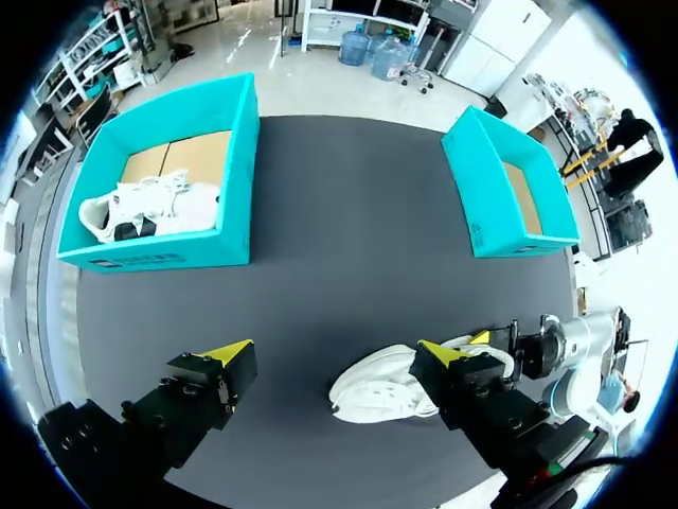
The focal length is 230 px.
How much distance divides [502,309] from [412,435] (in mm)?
321

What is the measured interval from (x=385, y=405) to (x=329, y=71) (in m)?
2.347

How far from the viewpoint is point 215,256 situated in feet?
0.858

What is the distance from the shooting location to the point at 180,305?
293 millimetres

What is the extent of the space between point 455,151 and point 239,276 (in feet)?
1.644

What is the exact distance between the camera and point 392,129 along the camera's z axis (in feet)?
1.434

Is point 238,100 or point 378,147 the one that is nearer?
point 238,100

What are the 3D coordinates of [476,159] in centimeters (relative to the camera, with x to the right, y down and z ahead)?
(27.6, -19.9, 35.0)

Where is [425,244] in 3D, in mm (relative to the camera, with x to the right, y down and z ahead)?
(159, -28, 382)

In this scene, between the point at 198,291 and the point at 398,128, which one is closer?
the point at 198,291

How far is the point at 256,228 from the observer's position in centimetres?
34.1

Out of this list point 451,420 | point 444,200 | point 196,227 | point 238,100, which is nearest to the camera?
point 451,420

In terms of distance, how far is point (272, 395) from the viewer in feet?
0.945

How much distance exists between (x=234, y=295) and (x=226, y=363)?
266mm

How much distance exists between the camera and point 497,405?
4.8 cm

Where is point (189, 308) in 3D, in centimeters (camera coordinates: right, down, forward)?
(-23.6, 7.7, 29.5)

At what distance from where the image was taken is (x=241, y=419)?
26.8 cm

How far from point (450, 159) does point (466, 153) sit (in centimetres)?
5.9

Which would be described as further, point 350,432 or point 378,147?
point 378,147

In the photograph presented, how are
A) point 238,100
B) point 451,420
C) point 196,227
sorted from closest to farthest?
point 451,420 → point 196,227 → point 238,100

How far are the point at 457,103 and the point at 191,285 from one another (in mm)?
2756

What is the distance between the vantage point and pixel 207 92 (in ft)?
0.863

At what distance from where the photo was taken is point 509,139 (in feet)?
1.299
